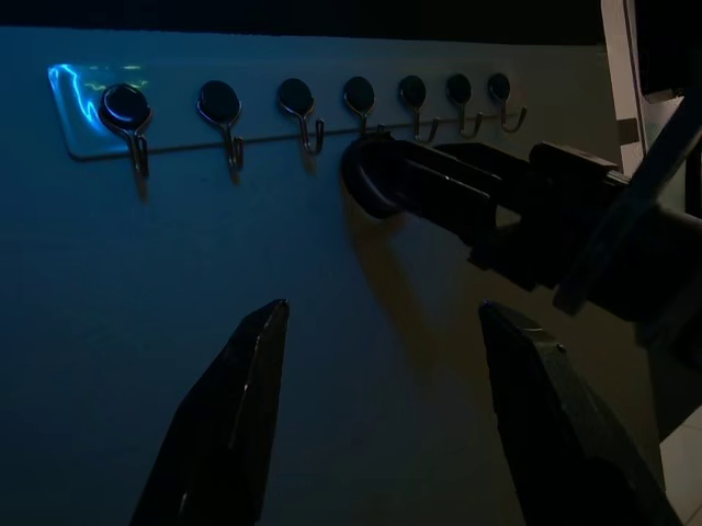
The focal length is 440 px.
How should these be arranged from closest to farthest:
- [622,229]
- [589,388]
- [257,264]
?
[589,388] < [622,229] < [257,264]

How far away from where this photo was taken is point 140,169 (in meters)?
0.18

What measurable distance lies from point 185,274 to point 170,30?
11.1 cm

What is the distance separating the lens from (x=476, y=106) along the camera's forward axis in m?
0.32

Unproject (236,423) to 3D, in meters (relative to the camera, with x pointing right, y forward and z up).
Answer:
(-0.018, 0.069, -0.025)

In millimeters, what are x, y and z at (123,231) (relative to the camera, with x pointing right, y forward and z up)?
(-94, 181, 13)

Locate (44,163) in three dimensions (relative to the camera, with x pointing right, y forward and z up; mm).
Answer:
(-117, 165, 38)

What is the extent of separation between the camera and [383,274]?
25.7cm

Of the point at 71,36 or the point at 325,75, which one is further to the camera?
the point at 325,75

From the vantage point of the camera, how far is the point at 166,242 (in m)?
0.19

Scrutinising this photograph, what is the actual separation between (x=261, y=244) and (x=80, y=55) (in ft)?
0.35

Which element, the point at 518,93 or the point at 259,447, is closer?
the point at 259,447

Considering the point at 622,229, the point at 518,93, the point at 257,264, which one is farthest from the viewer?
the point at 518,93

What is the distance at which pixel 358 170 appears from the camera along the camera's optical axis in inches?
9.25

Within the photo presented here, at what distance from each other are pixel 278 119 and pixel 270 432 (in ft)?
0.57

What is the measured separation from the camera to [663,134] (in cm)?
14.0

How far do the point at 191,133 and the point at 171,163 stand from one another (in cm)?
1.8

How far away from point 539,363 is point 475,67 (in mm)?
297

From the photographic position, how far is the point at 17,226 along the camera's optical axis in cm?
15.9

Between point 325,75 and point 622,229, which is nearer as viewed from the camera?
point 622,229

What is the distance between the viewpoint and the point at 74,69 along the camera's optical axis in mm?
173

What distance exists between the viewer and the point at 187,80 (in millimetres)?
200

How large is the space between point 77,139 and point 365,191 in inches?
5.25
